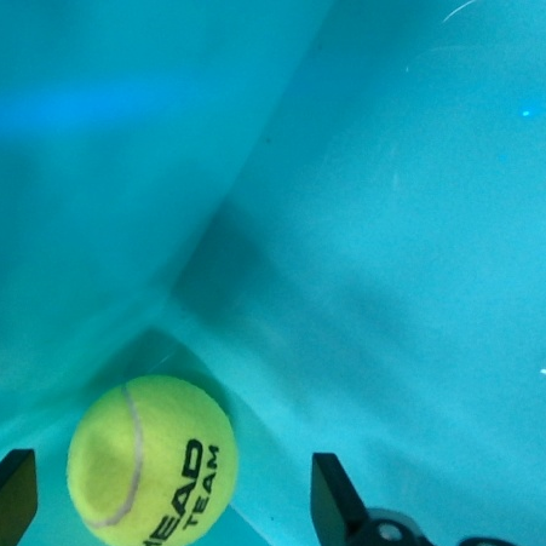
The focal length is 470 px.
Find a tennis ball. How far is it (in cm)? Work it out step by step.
Position in the image: (153, 454)
Opposite edges: (75, 504), (230, 426)
Size in pixels = sqrt((230 - 75)^2 + (504 - 426)^2) = 174 px
Physical size ≈ 6.1 cm
Depth = focal length * physical size / size in pixels = 470 * 6.1 / 174 = 16.5 cm
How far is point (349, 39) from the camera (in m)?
0.12
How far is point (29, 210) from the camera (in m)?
0.09
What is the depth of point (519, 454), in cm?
14.0
